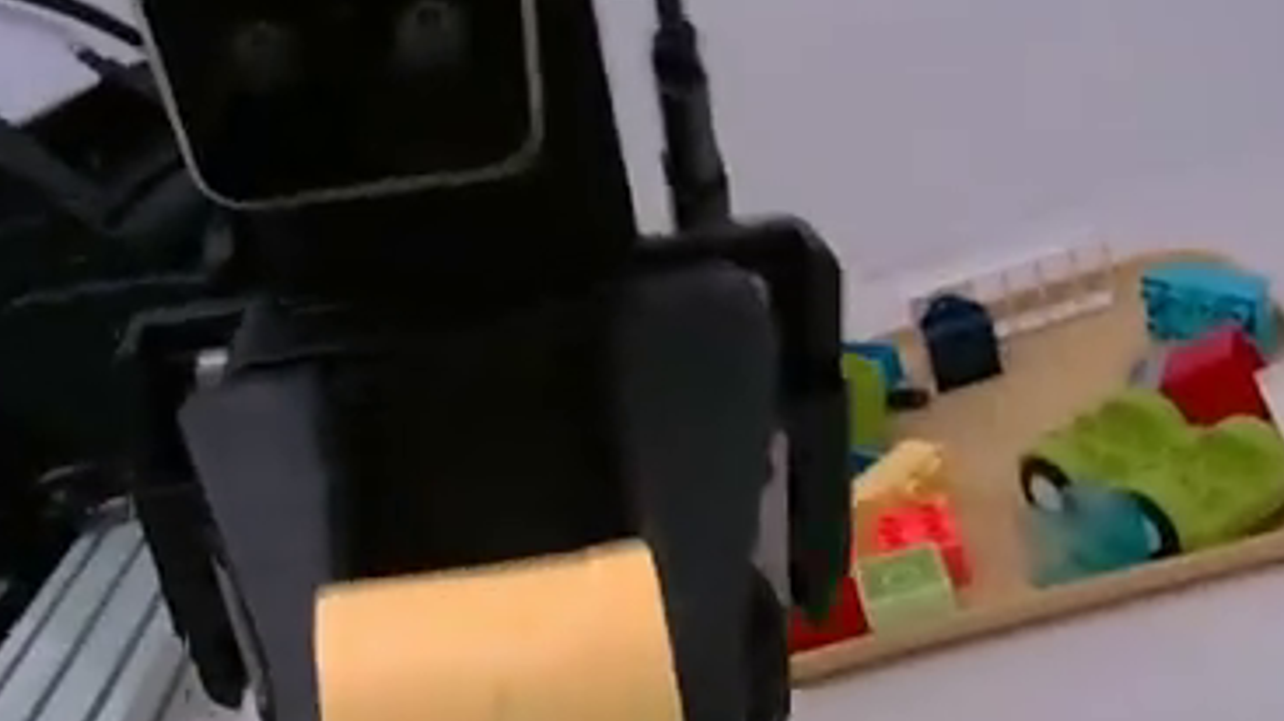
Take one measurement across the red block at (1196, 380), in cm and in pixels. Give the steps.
True size: about 3.6 cm
Edges: (1164, 387), (1256, 369)
Apparent size = sqrt((1256 - 1164)^2 + (387 - 369)^2) = 94 px
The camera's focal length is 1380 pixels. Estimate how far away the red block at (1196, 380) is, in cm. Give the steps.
Distance from the camera = focal length * true size / apparent size = 1380 * 3.6 / 94 = 52.9 cm
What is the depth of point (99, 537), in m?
0.857
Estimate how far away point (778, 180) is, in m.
0.811
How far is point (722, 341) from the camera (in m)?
0.169
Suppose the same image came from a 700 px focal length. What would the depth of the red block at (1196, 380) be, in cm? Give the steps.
Distance from the camera = focal length * true size / apparent size = 700 * 3.6 / 94 = 26.8 cm
